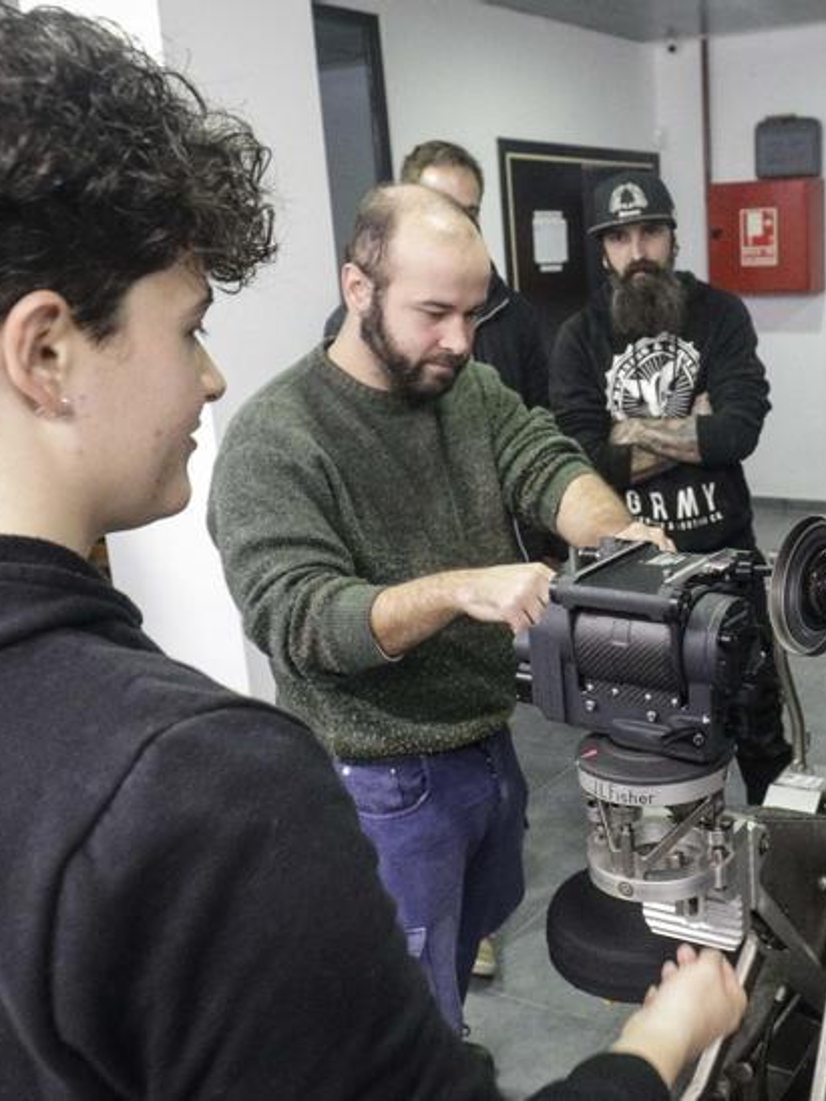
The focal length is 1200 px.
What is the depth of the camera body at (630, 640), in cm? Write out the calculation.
Endpoints: (520, 652), (768, 652)
Physical size ≈ 24.2 cm
Size in the image = 768 - 520 = 248 px
Distance = focal length × physical size / size in the image = 1200 × 24.2 / 248 = 117.1 cm
